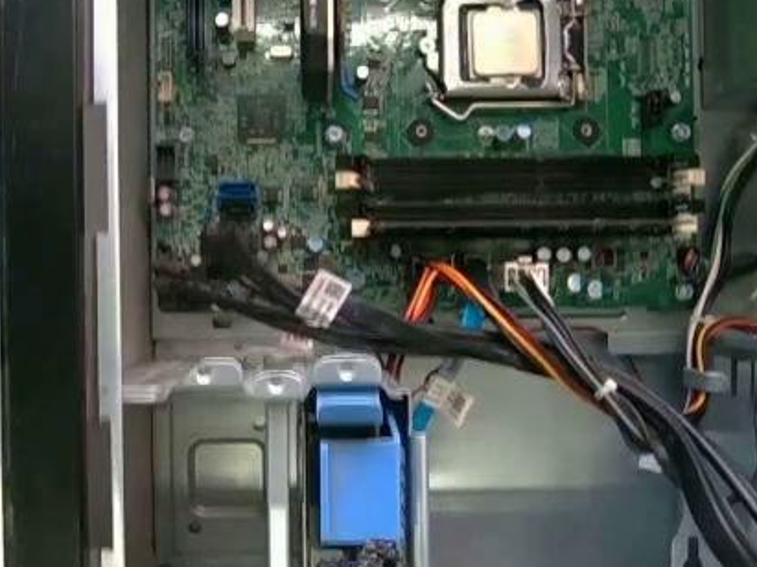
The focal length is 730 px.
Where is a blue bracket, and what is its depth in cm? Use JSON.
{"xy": [363, 470], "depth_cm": 18.8}
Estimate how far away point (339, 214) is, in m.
0.316
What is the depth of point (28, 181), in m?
0.169
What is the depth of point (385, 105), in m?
0.330
